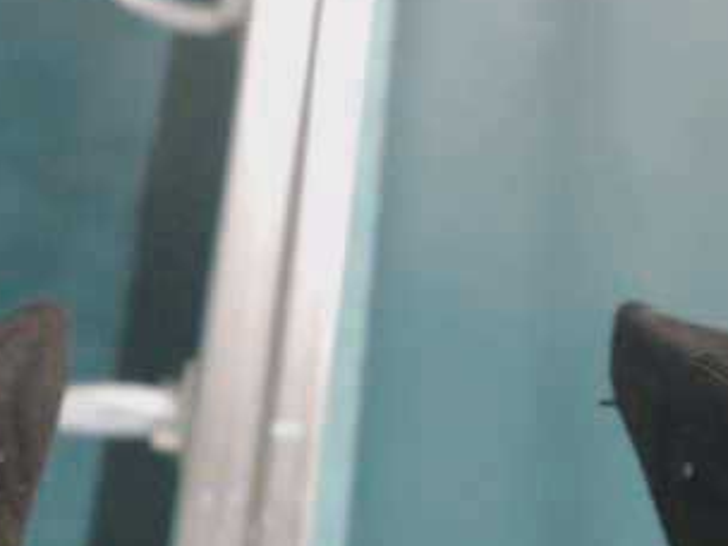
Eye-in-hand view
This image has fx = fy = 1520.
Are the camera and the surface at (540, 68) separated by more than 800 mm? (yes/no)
no

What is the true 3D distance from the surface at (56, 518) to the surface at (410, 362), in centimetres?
9.9 cm

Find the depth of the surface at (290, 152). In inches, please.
14.2 in

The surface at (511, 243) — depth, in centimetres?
41.9 cm

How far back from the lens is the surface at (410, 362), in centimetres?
40.3 cm

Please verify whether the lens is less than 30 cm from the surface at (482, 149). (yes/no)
no

